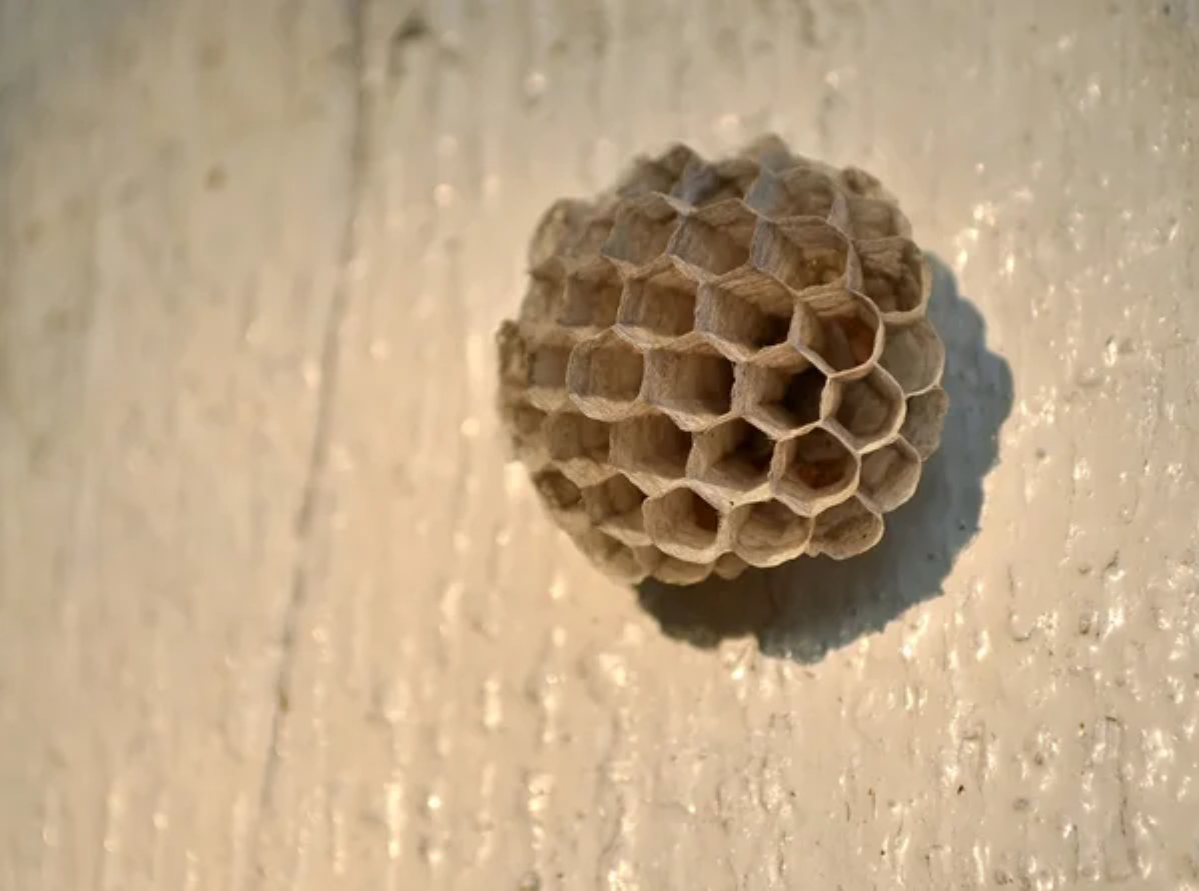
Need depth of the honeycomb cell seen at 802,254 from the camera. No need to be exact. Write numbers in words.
Eleven centimetres

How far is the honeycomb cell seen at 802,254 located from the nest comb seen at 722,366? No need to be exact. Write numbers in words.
One centimetre

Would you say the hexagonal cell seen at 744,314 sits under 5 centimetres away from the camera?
No

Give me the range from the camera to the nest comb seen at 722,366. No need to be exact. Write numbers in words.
Twelve centimetres

